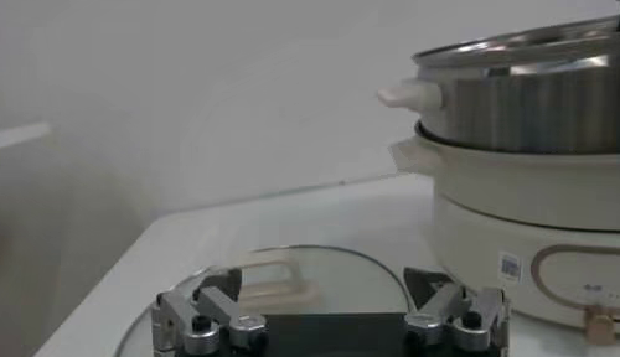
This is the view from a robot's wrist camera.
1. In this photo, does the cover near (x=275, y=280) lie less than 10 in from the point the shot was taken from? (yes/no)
no
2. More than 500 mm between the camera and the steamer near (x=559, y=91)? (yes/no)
no
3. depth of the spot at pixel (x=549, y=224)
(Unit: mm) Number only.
297
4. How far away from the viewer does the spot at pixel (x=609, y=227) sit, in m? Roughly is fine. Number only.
0.27
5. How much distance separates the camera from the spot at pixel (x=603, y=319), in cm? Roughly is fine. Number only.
29
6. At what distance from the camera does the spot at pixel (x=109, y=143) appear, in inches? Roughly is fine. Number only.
29
